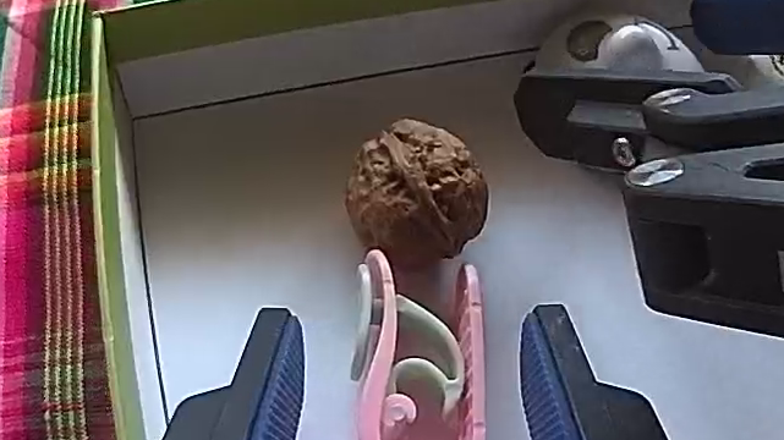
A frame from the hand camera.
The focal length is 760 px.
Would a right-to-left scan of this photo reach the small white panda toy at column 624, row 44 before the walnut at column 415, row 202?
a. no b. yes
b

If the photo were cut vertically halfway between the walnut at column 415, row 202 and the small white panda toy at column 624, row 44, would the small white panda toy at column 624, row 44 be on the right or left piece?
a. left b. right
b

If a level laser beam moves downward across the image from its top, which of the small white panda toy at column 624, row 44 or the walnut at column 415, row 202 does it cross first?
a. the small white panda toy b. the walnut
a

